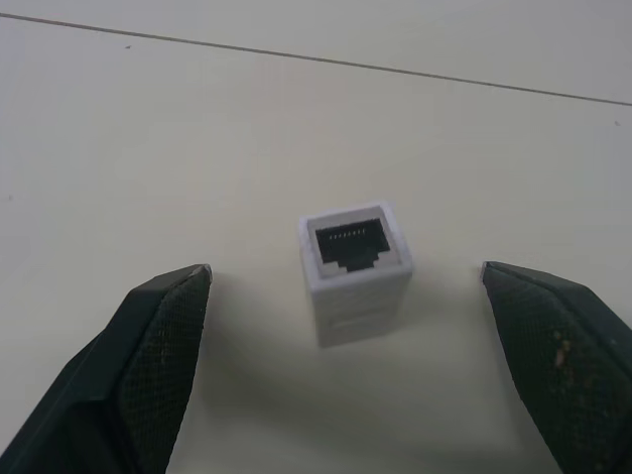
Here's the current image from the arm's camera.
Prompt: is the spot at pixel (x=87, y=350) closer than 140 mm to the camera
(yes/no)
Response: Yes.

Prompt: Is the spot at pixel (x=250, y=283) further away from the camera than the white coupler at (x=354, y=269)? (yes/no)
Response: Yes.

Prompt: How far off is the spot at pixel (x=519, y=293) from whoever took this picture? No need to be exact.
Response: 8 cm.

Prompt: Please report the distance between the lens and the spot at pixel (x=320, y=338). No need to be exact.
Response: 10 cm.

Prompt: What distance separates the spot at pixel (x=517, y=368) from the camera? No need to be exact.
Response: 8 cm.

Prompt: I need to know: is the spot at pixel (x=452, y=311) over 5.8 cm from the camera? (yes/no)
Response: Yes.

